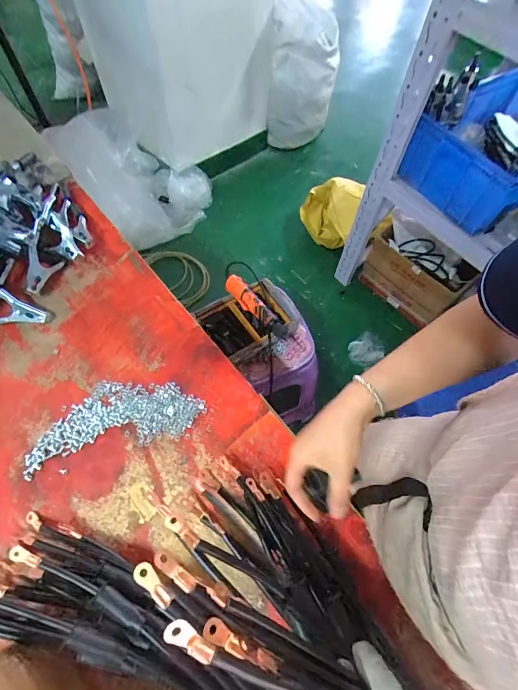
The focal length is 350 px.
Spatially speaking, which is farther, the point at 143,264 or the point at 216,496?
the point at 143,264

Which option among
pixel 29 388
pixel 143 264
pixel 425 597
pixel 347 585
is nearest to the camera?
pixel 425 597

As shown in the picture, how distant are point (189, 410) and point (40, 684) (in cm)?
33.1

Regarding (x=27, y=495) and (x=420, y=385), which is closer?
(x=420, y=385)

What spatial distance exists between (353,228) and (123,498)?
51.38 inches

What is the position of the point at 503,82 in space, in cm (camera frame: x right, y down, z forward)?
(79.0, -85.0, 113.9)

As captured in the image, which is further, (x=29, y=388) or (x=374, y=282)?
(x=374, y=282)

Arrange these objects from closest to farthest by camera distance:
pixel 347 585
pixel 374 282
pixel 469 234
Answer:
pixel 347 585
pixel 469 234
pixel 374 282

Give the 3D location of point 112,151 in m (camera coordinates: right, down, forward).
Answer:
(-0.642, -0.849, 1.544)

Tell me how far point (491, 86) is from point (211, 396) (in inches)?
52.94

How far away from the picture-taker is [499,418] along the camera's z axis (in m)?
0.251

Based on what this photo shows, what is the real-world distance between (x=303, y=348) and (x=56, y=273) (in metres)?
0.620

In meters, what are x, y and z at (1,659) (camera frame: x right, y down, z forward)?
(-0.244, 0.297, 0.333)

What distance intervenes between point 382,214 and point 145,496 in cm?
131.2

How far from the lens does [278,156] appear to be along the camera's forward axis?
6.738 ft

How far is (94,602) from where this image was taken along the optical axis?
0.383m

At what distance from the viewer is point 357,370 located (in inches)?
60.34

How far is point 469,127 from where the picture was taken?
1186 millimetres

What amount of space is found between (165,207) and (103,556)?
5.563 ft

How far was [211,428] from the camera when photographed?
1.817 ft

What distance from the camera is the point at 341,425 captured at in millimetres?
365

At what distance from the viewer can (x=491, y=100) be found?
3.803 feet

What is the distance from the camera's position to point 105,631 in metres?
0.372
